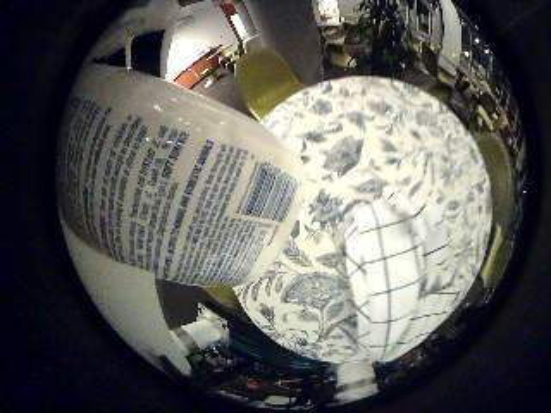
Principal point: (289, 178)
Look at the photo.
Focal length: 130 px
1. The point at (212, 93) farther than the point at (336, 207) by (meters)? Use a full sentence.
Subtracting the depth of the point at (336, 207) from that of the point at (212, 93) gives 2.419 meters.
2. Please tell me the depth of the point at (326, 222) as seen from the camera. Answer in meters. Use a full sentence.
Measured from the camera, the point at (326, 222) is 0.244 meters away.
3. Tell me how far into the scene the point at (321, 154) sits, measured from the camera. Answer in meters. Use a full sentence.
In camera coordinates, the point at (321, 154) has a depth of 0.312 meters.
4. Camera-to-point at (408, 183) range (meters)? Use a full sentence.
The z-distance from the camera to the point at (408, 183) is 0.227 meters.
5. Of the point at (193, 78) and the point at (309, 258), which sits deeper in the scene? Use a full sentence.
Checking the point at (193, 78) against the point at (309, 258), the farther from the camera turns out to be the point at (193, 78).
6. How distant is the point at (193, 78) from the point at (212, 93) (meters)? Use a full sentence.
Measured point to point, the point at (212, 93) and the point at (193, 78) are 1.549 meters apart.
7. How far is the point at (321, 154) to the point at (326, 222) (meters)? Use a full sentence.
Measured point to point, the point at (321, 154) and the point at (326, 222) are 0.160 meters apart.
